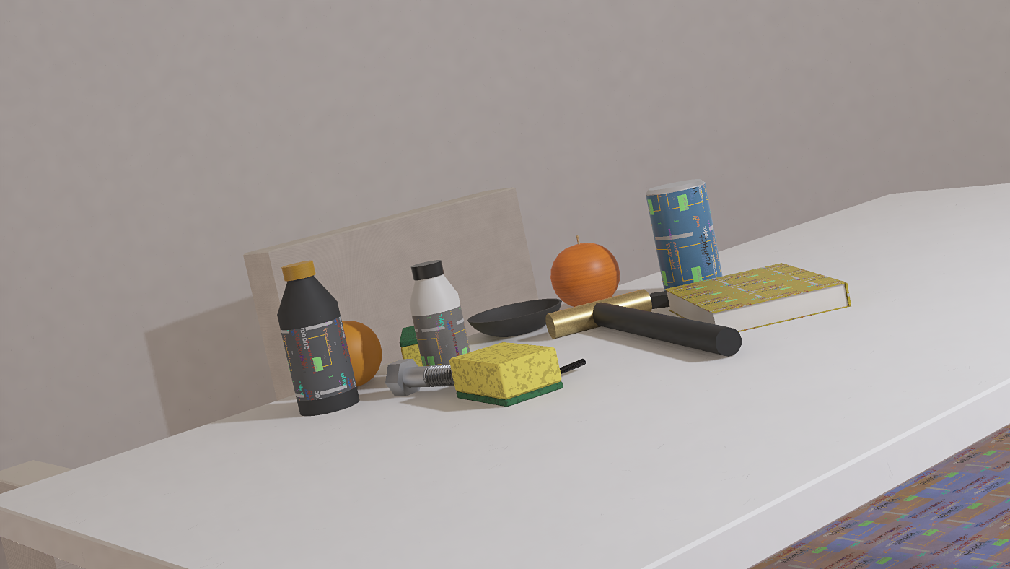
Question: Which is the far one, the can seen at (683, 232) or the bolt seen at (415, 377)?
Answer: The can, by depth.

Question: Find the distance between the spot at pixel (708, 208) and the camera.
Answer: 149cm.

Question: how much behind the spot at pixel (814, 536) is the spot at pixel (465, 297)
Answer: by 47cm

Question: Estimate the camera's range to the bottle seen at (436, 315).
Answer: The depth is 130cm.

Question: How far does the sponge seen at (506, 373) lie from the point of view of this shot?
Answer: It's roughly 115cm from the lens.

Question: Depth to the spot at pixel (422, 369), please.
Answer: About 127cm from the camera.

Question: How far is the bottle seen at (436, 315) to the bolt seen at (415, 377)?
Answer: They're about 6cm apart.

